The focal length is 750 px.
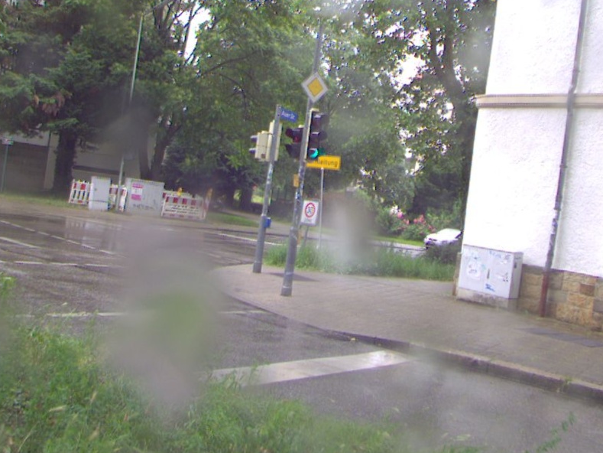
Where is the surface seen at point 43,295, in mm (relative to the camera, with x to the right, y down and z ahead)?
(-3200, 823, 9378)

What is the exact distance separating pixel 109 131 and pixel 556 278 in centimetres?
2684

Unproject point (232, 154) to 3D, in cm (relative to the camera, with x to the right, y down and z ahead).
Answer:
(-384, -388, 4168)

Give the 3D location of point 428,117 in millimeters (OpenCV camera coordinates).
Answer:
(3685, -3059, 21816)

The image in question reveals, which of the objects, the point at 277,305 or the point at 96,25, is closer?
the point at 277,305

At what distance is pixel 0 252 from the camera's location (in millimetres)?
13287

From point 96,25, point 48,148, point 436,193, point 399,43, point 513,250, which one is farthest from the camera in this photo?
point 436,193

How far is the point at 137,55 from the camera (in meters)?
32.4

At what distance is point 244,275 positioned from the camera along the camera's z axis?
15.6 meters

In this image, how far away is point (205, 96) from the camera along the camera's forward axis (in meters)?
34.0

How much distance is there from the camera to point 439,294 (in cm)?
1514

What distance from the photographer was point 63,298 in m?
9.50

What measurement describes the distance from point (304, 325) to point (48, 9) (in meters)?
29.2

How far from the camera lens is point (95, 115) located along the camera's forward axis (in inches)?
1323

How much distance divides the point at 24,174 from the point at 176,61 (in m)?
19.7

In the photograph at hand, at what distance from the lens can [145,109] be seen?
34.2 m

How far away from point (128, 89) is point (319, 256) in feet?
59.7

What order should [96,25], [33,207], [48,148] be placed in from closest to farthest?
[33,207] → [96,25] → [48,148]

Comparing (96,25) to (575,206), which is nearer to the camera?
(575,206)

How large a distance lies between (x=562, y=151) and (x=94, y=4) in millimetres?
23879

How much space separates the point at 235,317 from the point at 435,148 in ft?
46.9

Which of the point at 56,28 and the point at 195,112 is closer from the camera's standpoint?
the point at 56,28

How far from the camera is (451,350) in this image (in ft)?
30.5
